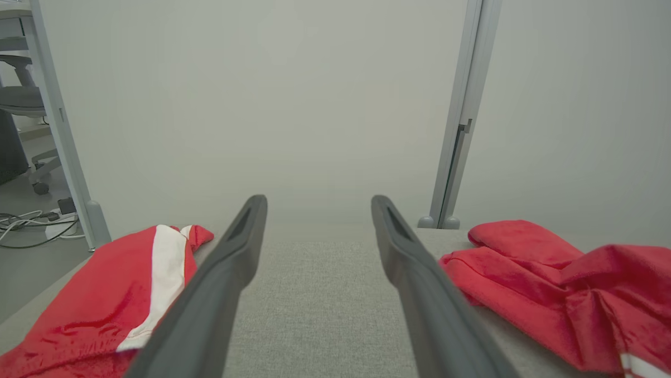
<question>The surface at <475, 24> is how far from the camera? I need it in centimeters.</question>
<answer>56.6</answer>
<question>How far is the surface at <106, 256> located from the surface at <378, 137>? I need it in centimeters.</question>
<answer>55.0</answer>
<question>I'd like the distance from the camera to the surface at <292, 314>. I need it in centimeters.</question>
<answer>27.1</answer>
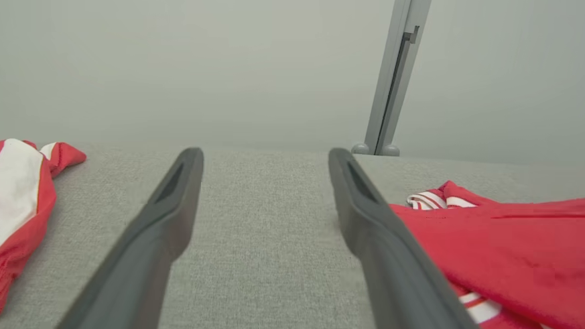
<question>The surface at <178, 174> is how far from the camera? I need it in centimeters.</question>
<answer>9.2</answer>
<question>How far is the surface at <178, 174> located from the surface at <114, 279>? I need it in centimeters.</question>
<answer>3.5</answer>
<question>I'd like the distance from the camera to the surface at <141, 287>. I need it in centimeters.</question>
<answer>6.4</answer>
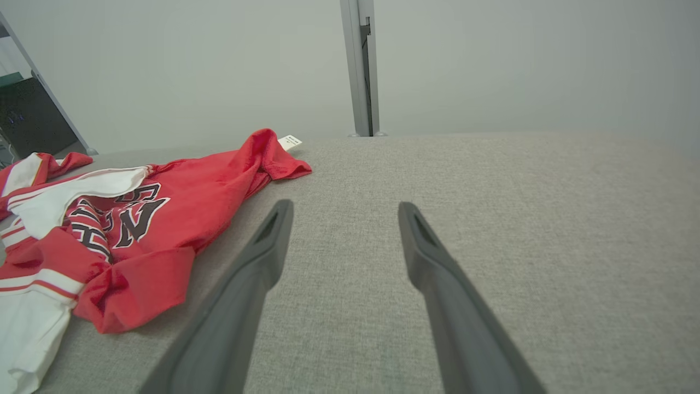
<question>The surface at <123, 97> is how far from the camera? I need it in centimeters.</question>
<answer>75.6</answer>
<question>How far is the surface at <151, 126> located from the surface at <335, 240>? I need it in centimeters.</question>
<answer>86.0</answer>
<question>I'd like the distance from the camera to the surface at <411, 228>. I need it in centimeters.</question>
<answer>9.1</answer>
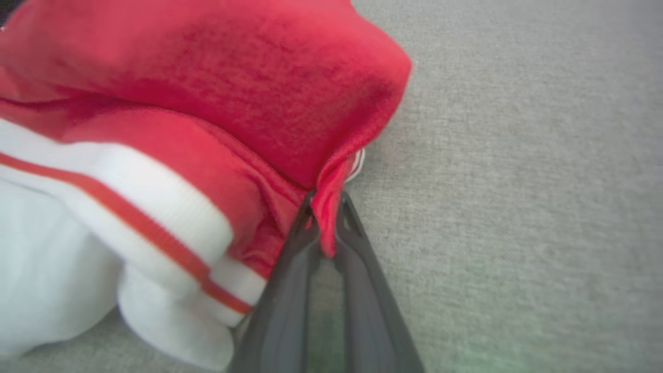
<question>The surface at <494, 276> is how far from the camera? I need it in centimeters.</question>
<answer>7.7</answer>
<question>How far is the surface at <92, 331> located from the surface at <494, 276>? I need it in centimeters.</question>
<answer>13.6</answer>
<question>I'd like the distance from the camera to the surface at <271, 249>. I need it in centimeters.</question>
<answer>8.4</answer>
